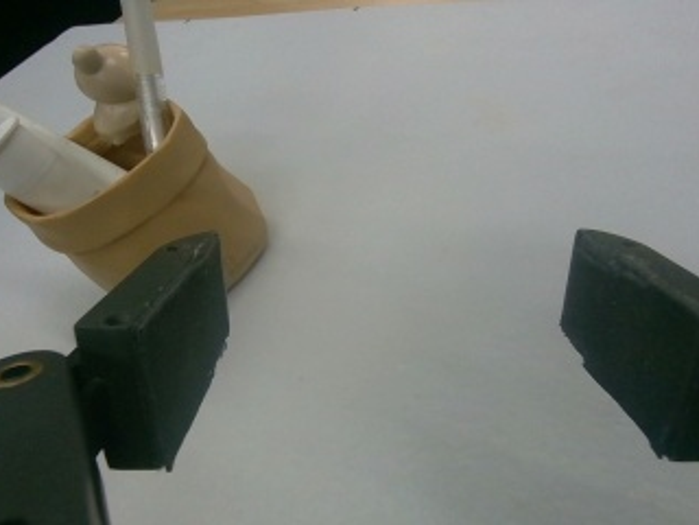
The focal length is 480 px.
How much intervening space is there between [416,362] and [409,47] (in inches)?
9.51

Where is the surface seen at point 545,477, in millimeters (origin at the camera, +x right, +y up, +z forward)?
(60, -66, 143)

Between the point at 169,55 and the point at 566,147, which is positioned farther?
the point at 169,55

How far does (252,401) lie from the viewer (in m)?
0.188

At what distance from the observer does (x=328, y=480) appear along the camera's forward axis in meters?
0.161

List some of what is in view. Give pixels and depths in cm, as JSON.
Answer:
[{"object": "thick white marker", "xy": [36, 167], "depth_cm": 18.2}]

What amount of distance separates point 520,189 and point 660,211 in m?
0.057

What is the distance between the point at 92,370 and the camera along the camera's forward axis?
2.70 inches

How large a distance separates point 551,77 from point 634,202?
0.104m

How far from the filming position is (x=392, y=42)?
341 mm

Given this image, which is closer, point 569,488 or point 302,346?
point 569,488

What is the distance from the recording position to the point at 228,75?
0.382m

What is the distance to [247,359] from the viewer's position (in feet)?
0.662

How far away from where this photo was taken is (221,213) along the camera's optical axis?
0.681 feet

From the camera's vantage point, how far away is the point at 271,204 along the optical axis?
0.263 metres

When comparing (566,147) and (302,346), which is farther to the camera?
(566,147)

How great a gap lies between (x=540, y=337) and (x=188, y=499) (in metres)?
0.139

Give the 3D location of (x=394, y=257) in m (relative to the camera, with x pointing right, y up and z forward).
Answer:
(0.020, 0.002, 0.215)
